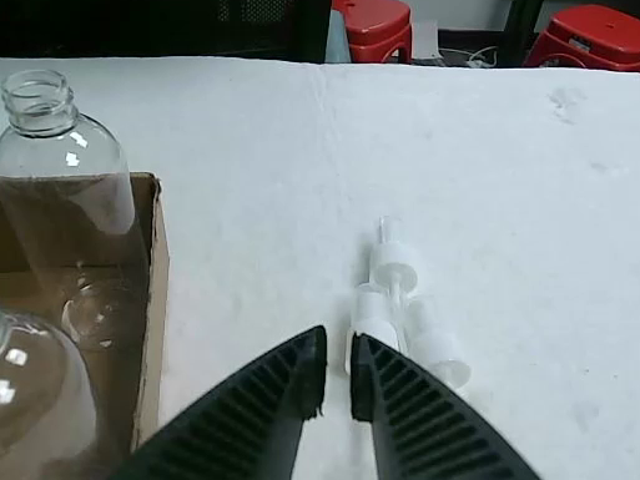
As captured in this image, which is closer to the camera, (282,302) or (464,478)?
(464,478)

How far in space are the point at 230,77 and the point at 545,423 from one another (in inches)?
13.13

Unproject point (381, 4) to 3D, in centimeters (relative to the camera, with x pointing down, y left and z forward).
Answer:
(-65.2, -17.1, 158.1)

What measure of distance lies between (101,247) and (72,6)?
47.9cm

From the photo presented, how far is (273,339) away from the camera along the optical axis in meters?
0.260

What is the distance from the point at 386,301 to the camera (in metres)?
0.263

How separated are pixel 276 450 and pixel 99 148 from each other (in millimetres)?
140

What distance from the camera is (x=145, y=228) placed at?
0.259 m

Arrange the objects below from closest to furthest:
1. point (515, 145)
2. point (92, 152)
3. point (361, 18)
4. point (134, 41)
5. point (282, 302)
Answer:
point (92, 152), point (282, 302), point (515, 145), point (134, 41), point (361, 18)

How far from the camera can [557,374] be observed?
9.98 inches

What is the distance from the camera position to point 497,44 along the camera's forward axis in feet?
7.582

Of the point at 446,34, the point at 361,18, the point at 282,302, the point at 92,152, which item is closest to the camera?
the point at 92,152

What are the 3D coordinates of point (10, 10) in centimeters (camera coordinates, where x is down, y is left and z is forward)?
(-23.2, 31.2, 60.2)

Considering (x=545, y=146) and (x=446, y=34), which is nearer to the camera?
(x=545, y=146)

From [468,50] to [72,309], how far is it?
2.332 metres

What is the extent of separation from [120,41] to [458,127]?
403mm

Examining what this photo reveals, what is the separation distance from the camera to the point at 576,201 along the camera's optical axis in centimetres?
35.4

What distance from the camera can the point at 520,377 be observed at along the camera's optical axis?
0.251 metres

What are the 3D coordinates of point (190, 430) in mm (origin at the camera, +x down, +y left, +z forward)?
(32, 22, 97)

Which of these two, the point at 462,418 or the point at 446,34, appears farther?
the point at 446,34

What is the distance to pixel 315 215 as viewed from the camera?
32.7 cm

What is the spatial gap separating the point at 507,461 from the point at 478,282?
0.213m

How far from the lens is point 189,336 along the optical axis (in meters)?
0.259
